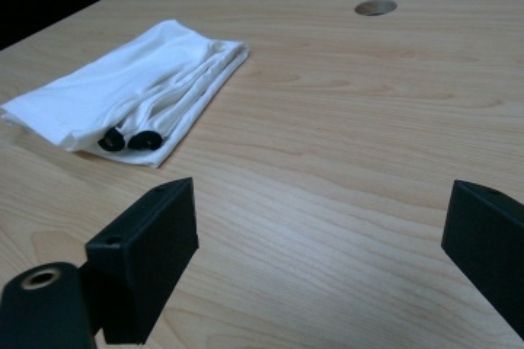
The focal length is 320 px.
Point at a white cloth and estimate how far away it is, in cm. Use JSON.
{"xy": [144, 90], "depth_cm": 27.1}
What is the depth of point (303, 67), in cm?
31.2
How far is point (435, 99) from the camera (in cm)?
24.5
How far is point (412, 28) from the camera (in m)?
0.329
